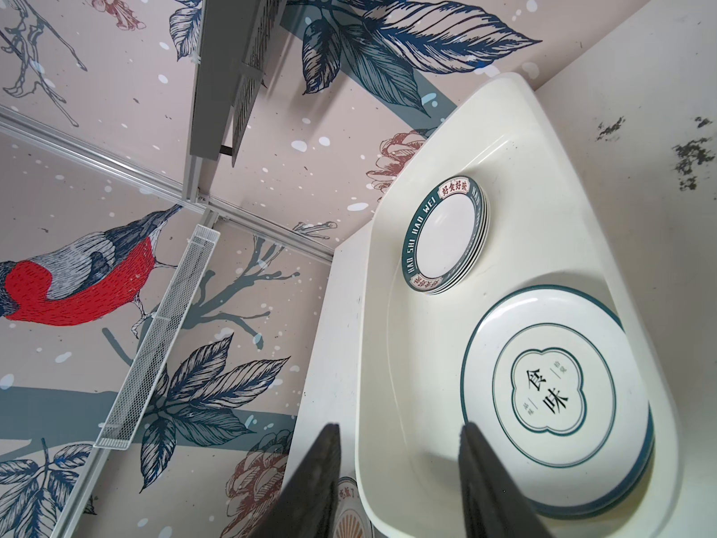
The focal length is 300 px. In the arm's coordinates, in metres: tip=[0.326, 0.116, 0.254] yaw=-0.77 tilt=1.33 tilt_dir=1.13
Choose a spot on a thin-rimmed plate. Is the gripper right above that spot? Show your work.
Thin-rimmed plate: pixel (554, 400)
Going straight down, the gripper lands at: (674, 486)
Error right in the picture: about -0.058 m
Error up in the picture: about 0.065 m
Picture right, in the arm's axes = (cos(yaw), sin(yaw)) = (cos(-0.77), sin(-0.77)) = (0.718, -0.696)
Picture up, in the arm's axes = (-sin(yaw), cos(yaw)) = (0.696, 0.718)
Move = error right * picture right + error up * picture up = -0.058 * (0.718, -0.696) + 0.065 * (0.696, 0.718) = (0.004, 0.087) m
Target = tip + move = (0.326, 0.116) + (0.004, 0.087) = (0.330, 0.203) m
Length of the move = sqrt(0.004^2 + 0.087^2) = 0.087 m
Lined up (within 0.02 m)? 0.087 >= 0.02, so no
